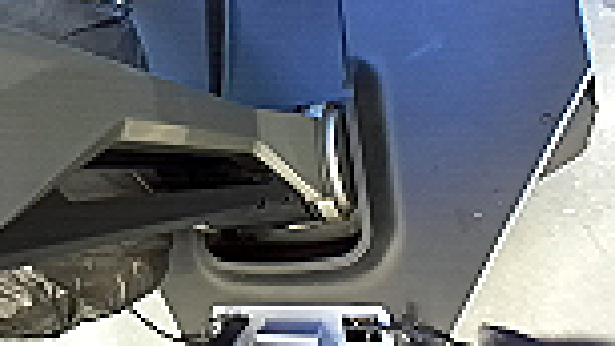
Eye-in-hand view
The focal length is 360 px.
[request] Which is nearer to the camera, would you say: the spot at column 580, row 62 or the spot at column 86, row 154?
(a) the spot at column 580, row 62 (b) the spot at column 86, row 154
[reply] (b) the spot at column 86, row 154
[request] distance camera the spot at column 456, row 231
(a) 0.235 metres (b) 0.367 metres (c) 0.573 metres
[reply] (b) 0.367 metres
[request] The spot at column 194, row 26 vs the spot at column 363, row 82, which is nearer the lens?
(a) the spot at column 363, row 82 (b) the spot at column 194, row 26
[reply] (a) the spot at column 363, row 82
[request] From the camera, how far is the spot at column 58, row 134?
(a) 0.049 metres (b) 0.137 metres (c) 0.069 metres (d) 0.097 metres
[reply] (b) 0.137 metres
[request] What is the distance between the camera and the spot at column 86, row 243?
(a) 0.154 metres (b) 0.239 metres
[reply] (a) 0.154 metres
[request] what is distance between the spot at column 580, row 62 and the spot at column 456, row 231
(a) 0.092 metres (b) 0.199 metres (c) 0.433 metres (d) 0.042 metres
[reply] (b) 0.199 metres
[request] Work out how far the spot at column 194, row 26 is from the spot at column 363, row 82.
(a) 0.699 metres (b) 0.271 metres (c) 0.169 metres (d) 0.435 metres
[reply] (b) 0.271 metres
